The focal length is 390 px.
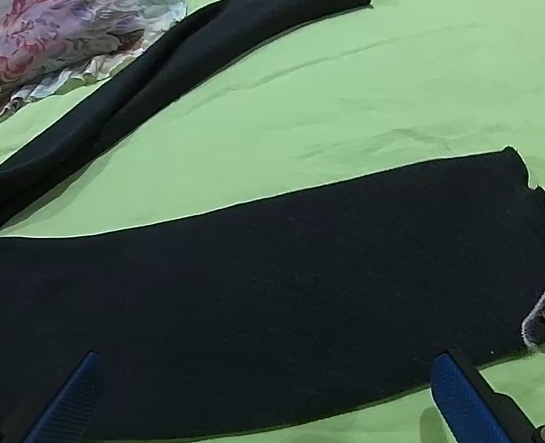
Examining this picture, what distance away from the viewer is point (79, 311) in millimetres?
203

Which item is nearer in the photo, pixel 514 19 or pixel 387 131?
pixel 387 131

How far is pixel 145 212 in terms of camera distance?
245 millimetres

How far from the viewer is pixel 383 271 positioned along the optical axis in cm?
16.8

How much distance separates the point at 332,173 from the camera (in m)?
0.22

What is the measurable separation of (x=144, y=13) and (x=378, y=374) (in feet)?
1.40

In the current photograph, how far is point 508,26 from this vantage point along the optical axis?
0.26 m

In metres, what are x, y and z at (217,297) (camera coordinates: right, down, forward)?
(-0.027, 0.036, 0.183)

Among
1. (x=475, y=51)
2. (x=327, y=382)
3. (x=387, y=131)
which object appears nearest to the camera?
(x=327, y=382)

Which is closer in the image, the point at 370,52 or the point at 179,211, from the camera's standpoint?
the point at 179,211

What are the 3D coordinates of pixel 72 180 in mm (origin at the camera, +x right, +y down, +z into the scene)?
(-168, -36, 296)

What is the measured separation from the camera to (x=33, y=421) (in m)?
0.07

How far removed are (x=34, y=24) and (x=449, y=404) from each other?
1.613ft

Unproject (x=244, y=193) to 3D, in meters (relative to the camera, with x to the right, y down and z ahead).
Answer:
(-0.016, -0.016, 0.227)

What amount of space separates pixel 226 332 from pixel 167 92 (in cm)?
22.6

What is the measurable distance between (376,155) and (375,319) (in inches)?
3.95

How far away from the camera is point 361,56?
10.82 inches

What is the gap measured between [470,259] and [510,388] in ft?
0.20

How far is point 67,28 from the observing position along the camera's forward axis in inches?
13.75

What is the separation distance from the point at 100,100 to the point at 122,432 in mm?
271

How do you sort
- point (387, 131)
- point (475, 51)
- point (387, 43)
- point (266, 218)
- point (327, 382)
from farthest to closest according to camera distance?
point (387, 43) > point (475, 51) > point (387, 131) > point (266, 218) > point (327, 382)

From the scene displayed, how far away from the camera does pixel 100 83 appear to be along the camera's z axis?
0.36m

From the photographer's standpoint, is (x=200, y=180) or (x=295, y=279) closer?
(x=295, y=279)
